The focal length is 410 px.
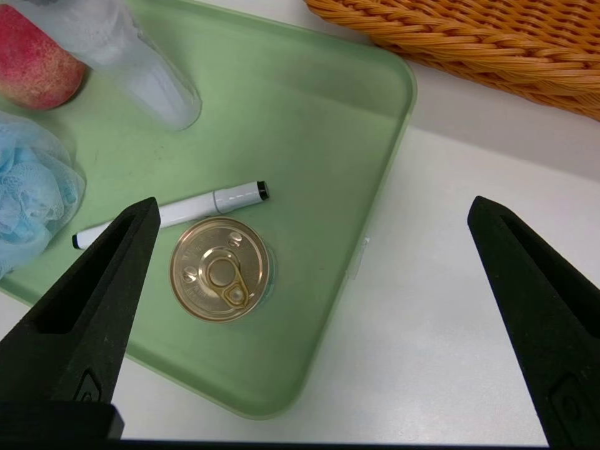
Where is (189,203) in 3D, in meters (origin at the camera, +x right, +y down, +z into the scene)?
(-0.079, -0.015, 0.285)

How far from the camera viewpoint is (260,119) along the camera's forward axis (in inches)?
12.03

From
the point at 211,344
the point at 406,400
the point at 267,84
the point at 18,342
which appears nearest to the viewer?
the point at 18,342

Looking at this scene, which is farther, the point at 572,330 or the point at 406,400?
the point at 406,400

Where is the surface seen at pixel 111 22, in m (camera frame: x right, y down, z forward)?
(-0.095, -0.102, 0.199)

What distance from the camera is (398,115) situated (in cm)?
29.2

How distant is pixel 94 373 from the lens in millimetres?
74

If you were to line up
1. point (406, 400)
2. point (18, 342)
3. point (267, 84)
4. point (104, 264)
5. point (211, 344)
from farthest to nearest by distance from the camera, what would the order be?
point (267, 84)
point (211, 344)
point (406, 400)
point (104, 264)
point (18, 342)

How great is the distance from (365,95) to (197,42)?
0.144 metres

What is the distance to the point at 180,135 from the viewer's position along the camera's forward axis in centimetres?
31.2

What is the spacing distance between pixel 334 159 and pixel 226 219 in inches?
3.54

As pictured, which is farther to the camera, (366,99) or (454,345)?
(366,99)

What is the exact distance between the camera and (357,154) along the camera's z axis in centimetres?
29.1

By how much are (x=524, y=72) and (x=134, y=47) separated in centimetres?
20.3

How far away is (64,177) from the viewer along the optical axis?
0.296m

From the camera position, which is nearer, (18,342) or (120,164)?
(18,342)

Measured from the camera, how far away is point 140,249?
0.332ft

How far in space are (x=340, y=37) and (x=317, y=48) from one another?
0.064 ft

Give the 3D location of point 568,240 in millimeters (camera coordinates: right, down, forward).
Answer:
(170, 10, 266)

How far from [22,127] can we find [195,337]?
190 mm

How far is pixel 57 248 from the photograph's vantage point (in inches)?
12.19

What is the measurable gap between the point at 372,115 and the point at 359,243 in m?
0.094

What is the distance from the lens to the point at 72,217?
1.018 ft
